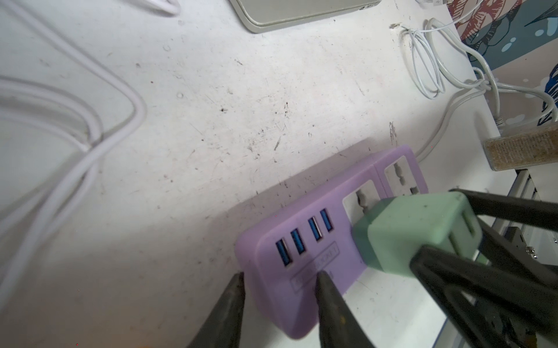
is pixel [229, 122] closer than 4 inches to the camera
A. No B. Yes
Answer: A.
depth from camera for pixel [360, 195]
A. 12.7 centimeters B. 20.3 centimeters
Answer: A.
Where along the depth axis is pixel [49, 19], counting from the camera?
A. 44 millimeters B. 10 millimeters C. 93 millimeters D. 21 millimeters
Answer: C.
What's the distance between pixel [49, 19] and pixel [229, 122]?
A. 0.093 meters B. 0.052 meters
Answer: A.
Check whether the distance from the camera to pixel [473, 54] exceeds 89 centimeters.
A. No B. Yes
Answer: A.
